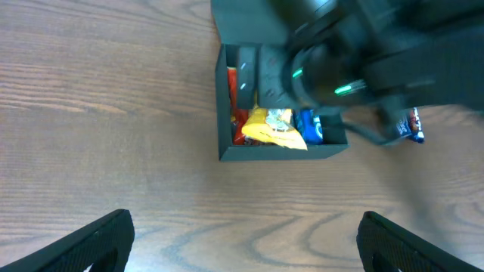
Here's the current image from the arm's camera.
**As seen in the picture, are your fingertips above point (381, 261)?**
Yes.

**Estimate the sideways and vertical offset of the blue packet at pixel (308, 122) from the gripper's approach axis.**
The in-plane displacement from the gripper axis to the blue packet at pixel (308, 122) amounts to 11.3 centimetres to the right and 9.6 centimetres down.

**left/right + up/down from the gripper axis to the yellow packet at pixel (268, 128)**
Aligning the claw with the yellow packet at pixel (268, 128) in the tool frame takes 3.4 centimetres to the right and 6.9 centimetres down.

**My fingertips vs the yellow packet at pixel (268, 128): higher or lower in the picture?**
In the picture, the fingertips appear lower than the yellow packet at pixel (268, 128).

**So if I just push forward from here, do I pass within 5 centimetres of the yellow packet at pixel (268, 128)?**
no

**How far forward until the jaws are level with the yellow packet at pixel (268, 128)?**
The yellow packet at pixel (268, 128) lies ahead of the gripper tips, along the gripper axis, by 24.5 centimetres.

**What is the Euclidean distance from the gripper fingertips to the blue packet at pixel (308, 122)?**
Right now, the blue packet at pixel (308, 122) is 36.1 centimetres from the gripper tips.

